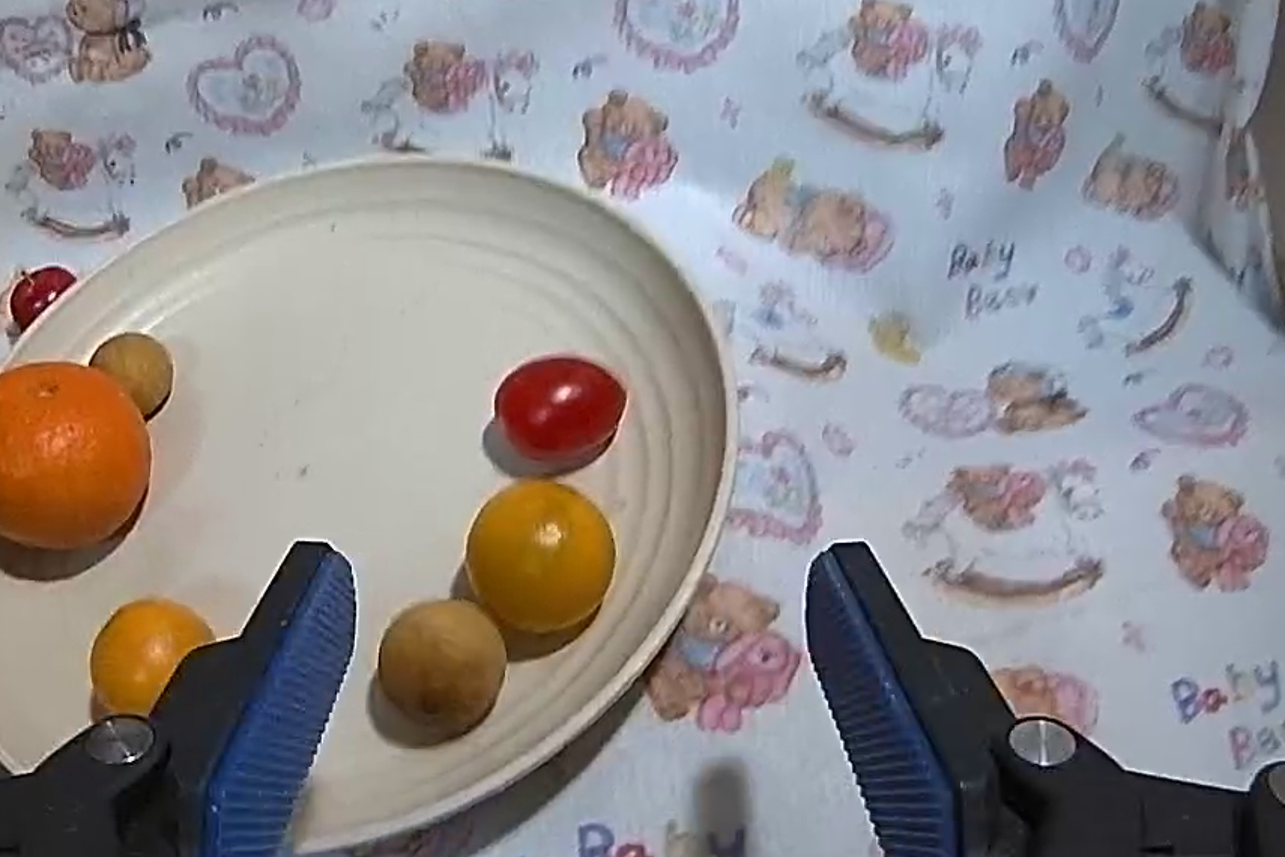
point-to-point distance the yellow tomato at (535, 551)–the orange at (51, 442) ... 0.111 m
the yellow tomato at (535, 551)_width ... 0.028 m
